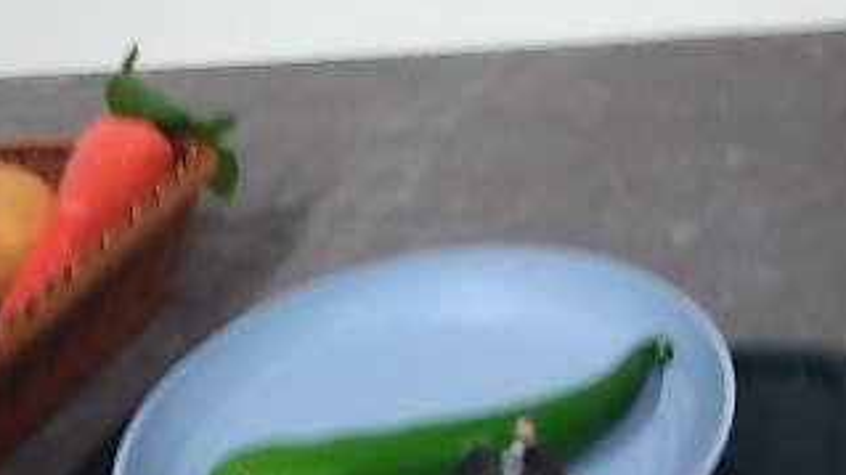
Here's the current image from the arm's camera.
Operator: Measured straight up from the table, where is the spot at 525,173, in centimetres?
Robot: 0.0 cm
